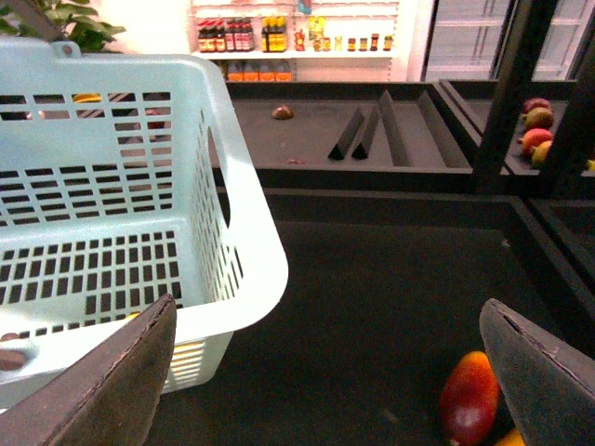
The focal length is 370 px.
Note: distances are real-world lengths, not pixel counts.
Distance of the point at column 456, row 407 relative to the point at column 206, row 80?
approximately 42.8 cm
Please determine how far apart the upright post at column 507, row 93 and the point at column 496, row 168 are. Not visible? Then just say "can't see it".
approximately 15.7 cm
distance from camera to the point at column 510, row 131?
approximately 70.7 cm
